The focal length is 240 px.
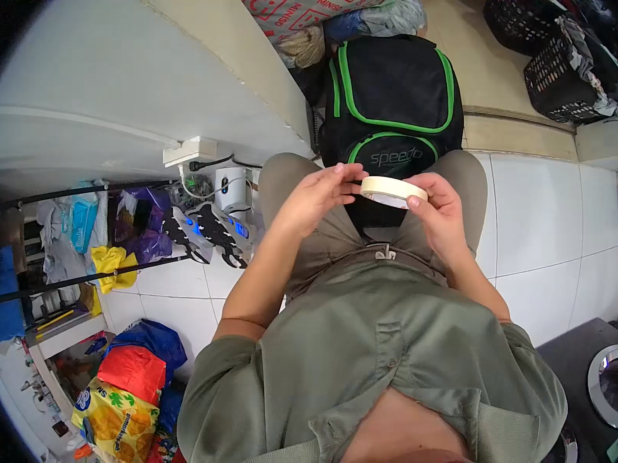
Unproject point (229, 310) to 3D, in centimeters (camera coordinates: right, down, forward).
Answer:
(-12.5, 12.2, 34.4)

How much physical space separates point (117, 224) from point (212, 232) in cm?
47.5

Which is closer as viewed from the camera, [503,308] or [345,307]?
[345,307]

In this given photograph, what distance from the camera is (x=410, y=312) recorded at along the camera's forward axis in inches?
8.89

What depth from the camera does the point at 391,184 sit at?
0.853ft

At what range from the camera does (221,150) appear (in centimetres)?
60.6

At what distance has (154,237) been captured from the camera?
0.751m

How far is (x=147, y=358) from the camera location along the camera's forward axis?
2.556ft

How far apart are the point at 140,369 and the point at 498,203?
1.592m

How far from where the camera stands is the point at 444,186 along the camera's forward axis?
0.243 metres

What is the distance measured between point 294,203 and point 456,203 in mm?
202

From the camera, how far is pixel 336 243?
1.490 ft

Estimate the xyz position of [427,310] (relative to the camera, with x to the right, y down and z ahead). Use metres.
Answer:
(0.125, 0.084, 0.221)

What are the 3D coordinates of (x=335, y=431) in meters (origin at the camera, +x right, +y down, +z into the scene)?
(0.015, 0.141, 0.123)

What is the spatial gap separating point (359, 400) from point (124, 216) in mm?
1027

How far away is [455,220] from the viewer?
24.6cm

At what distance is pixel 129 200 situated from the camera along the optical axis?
693 mm

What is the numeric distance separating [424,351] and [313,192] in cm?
22.0

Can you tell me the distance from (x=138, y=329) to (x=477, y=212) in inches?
61.26
